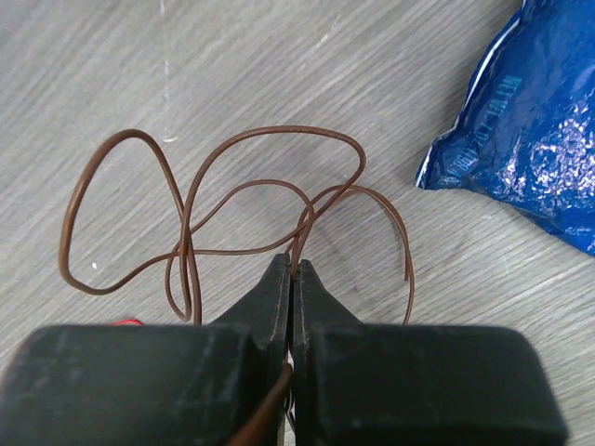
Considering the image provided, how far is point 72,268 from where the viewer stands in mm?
231

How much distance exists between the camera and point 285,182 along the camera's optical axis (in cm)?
18.8

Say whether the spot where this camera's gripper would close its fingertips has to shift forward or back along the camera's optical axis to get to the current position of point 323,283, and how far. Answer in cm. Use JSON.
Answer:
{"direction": "forward", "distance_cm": 3.9}

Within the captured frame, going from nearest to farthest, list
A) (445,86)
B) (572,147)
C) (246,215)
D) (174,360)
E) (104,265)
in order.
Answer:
(174,360)
(572,147)
(445,86)
(246,215)
(104,265)

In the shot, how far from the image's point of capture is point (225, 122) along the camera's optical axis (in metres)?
0.193

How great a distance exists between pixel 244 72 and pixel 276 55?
0.019m

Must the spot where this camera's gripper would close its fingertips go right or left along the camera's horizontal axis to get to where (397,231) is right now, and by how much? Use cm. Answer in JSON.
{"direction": "right", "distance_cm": 5.1}

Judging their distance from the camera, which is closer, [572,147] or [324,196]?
[572,147]

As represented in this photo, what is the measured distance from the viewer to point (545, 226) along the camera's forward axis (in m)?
0.141

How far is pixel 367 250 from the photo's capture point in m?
0.181

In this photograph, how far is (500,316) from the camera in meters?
0.169

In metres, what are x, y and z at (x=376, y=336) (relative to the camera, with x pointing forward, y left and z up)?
(0.034, -0.007, -0.011)

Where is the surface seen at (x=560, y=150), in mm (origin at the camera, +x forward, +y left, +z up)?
(126, -91, 25)

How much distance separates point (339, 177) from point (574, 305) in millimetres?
120

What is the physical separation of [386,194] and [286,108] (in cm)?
6.6

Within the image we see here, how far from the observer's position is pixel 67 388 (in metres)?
0.031

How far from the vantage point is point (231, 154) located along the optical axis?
19.4cm

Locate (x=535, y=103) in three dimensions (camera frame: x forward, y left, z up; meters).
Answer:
(0.128, -0.084, 0.042)

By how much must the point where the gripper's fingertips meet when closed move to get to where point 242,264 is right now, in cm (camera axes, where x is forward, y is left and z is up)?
(5.0, 2.8, -0.5)

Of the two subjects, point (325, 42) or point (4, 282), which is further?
point (4, 282)

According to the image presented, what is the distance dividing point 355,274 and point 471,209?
2.47 inches

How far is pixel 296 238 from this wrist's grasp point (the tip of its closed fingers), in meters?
0.041

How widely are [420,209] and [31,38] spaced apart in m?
0.249

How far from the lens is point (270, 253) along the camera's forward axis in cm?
19.5

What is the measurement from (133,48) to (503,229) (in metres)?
0.215

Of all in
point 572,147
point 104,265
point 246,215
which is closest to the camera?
point 572,147

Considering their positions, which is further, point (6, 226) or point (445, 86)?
point (6, 226)
